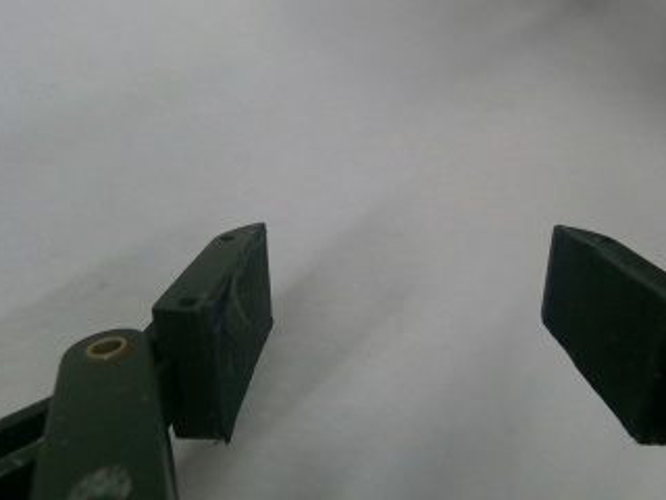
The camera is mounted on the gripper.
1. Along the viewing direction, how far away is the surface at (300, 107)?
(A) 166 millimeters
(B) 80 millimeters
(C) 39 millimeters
(A)
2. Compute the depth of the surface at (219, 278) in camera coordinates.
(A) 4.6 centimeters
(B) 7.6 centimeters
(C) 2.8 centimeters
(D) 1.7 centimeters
(B)
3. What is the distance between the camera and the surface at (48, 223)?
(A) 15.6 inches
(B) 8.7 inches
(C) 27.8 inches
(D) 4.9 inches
(D)
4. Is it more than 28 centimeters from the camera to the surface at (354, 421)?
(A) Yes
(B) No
(B)
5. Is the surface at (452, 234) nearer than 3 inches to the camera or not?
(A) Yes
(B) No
(B)
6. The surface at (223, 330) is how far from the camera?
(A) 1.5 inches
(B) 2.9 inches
(B)
